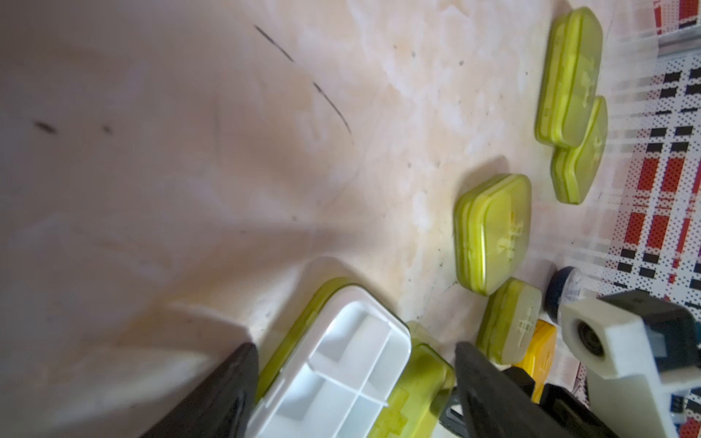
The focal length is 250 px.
Pixel [550, 225] is how far from the camera? [mm] Reply in plain English. -> Roughly 281 millimetres.
I want to know how far pixel [211, 209] is from the camera. [mm] Reply in plain English. -> The camera is 82 millimetres from pixel [211, 209].
how far away is pixel [118, 307] from the camera in this shot
[mm] Reply in plain English. -> 72 millimetres, roughly.
distance camera pixel [230, 318]
[mm] Reply in plain English. -> Its depth is about 91 millimetres.
Looking at this photo, what's the depth of pixel [298, 221]? [mm] Reply in plain English. -> It's roughly 100 millimetres from the lens.
From the camera, how far is pixel [587, 133]? [mm] Reply in plain English. -> Pixel [587, 133] sits about 243 millimetres away.
